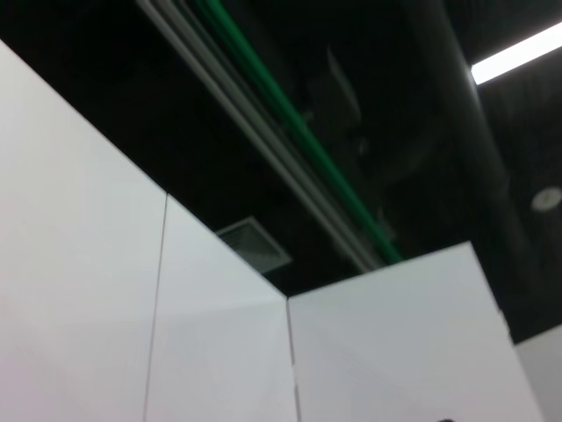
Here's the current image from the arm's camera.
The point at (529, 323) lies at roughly 3.98 m from the camera.
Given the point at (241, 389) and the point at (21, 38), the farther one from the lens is the point at (21, 38).
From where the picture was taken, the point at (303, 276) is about 3.44 m away.
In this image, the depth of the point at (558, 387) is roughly 1.32 m.
